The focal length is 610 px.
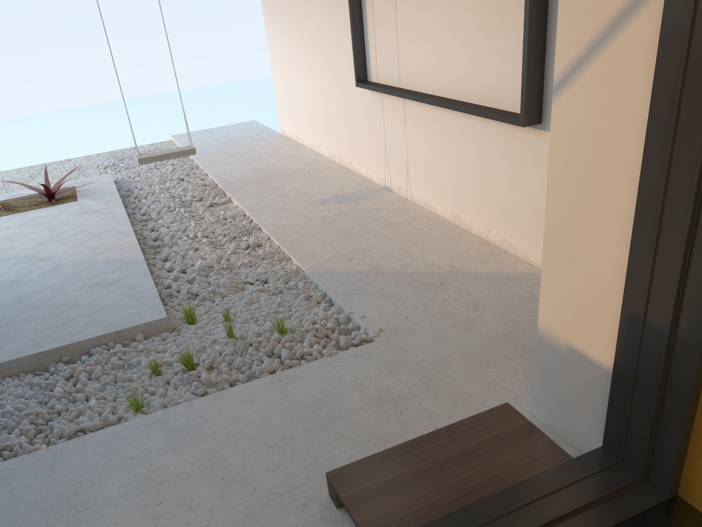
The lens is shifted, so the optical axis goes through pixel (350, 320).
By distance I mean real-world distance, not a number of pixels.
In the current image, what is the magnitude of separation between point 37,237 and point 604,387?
13.2ft

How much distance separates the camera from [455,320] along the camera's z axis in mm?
2883

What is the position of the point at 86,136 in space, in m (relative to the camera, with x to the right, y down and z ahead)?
(-5.12, -3.56, 11.69)

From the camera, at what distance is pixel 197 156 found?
20.8 feet

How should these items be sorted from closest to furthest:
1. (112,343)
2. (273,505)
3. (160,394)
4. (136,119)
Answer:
(273,505) < (160,394) < (112,343) < (136,119)

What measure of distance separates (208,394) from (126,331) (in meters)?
0.71

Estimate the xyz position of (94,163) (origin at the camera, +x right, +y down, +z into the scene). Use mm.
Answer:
(-2844, -1743, 6722)

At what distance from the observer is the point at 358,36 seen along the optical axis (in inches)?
170

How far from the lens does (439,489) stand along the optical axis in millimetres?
1820

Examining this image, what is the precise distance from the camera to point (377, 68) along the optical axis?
4.30 meters

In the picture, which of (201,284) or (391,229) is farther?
(391,229)

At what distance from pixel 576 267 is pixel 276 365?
138 cm

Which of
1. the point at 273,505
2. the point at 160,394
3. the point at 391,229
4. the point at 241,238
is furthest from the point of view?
the point at 241,238

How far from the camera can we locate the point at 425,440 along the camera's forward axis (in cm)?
201

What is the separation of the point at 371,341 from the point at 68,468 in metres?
1.36

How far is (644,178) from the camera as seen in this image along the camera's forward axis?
4.72 feet

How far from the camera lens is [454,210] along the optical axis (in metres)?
3.91

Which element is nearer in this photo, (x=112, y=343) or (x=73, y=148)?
(x=112, y=343)

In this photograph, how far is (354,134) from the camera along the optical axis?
5.04m

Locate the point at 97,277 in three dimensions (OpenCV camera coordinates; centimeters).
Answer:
(-151, -26, 360)

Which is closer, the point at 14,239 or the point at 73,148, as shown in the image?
the point at 14,239

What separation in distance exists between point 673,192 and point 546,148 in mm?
1713

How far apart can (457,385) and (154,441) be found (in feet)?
3.94
